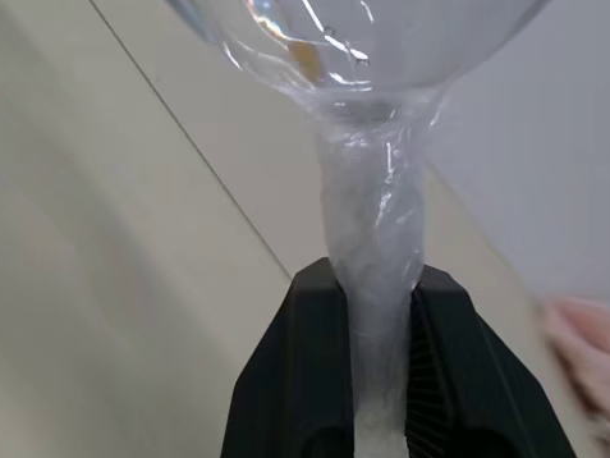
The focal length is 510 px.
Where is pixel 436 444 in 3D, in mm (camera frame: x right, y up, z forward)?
(17, -28, 65)

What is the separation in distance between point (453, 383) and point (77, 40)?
0.888 feet

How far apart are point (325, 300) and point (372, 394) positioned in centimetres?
1.9

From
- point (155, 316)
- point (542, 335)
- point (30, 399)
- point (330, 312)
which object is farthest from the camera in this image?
point (542, 335)

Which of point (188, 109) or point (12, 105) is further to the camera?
point (188, 109)

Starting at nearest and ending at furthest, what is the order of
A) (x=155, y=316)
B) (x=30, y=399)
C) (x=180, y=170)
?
(x=30, y=399) < (x=155, y=316) < (x=180, y=170)

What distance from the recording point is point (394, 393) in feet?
0.26

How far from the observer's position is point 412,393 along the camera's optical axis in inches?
2.93

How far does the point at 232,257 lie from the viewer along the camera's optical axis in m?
0.25

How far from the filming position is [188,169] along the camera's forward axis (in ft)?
0.88

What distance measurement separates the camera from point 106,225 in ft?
0.67

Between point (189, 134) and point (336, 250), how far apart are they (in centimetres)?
22.6

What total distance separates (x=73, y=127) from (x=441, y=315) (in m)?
0.20

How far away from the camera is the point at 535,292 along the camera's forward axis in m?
0.58

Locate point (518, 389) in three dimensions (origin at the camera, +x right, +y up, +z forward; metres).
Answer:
(0.027, -0.021, 0.064)

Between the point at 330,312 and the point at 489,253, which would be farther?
the point at 489,253

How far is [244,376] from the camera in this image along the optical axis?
6.6 centimetres

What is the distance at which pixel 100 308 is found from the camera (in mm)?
179

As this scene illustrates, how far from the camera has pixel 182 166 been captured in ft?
0.87

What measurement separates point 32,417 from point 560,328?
56.1 centimetres

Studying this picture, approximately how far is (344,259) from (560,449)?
37 millimetres

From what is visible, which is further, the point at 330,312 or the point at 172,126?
the point at 172,126

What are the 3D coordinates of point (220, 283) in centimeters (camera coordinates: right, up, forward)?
(-3.8, -2.5, 23.3)
